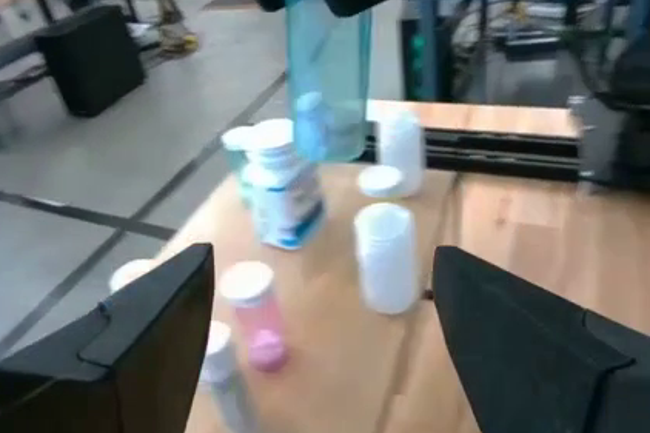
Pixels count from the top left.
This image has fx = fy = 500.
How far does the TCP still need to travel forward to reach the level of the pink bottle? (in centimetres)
Approx. 13 cm.
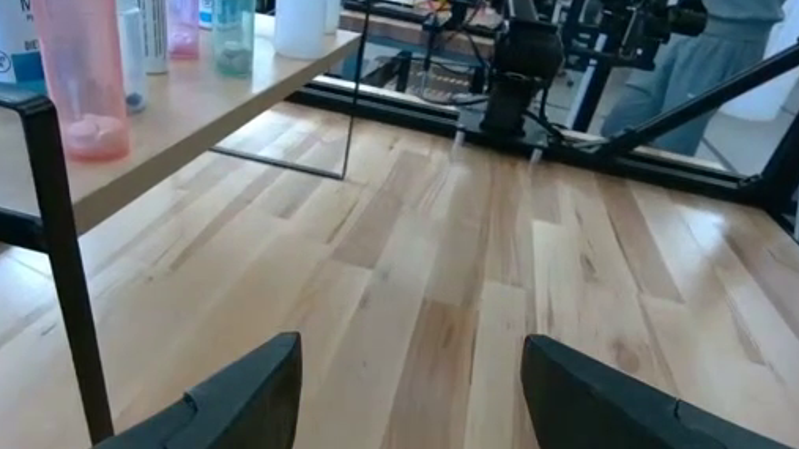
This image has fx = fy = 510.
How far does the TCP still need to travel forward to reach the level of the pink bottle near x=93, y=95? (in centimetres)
Approx. 8 cm.
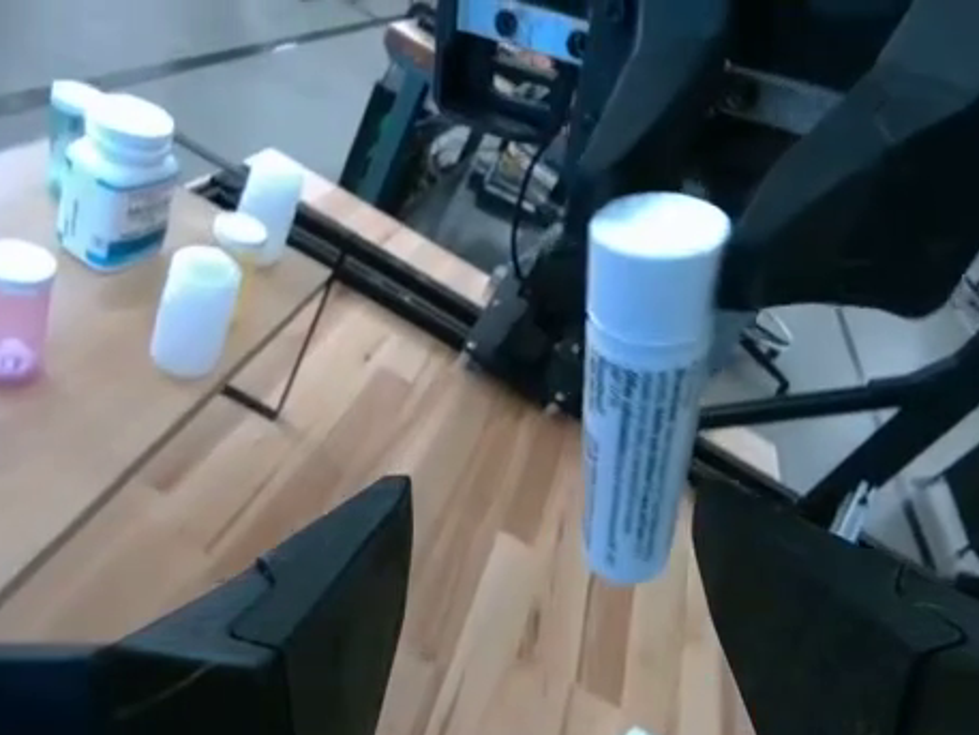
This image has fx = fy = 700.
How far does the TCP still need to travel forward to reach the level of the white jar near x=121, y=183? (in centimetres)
Approx. 27 cm.
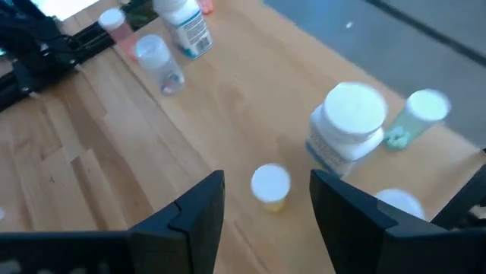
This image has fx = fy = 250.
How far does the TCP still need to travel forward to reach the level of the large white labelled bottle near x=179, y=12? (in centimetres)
Approx. 19 cm.
